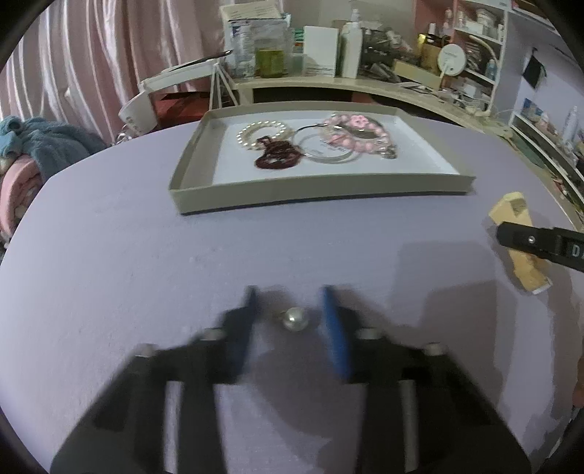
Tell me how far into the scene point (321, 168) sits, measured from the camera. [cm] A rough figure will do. 21 cm.
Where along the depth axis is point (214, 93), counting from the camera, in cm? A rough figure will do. 48 cm.
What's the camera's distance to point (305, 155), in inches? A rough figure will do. 9 in.
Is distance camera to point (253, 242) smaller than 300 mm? Yes.
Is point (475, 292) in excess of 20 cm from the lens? No.
